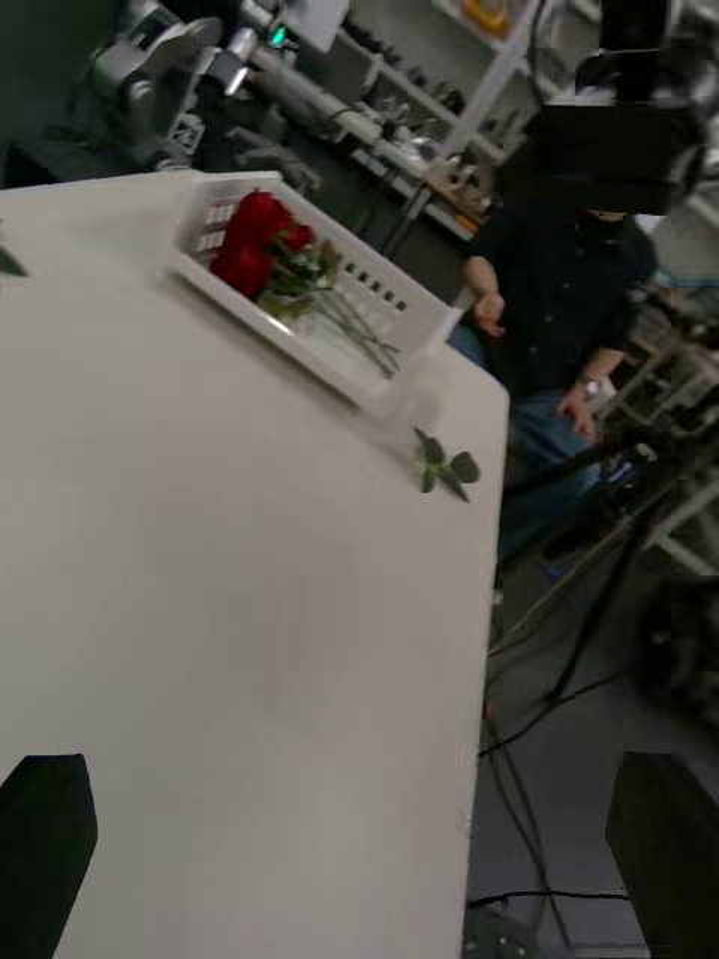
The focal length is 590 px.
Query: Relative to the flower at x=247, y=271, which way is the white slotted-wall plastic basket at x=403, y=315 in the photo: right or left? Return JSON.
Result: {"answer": "right"}
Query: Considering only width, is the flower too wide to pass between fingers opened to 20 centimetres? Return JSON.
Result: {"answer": false}
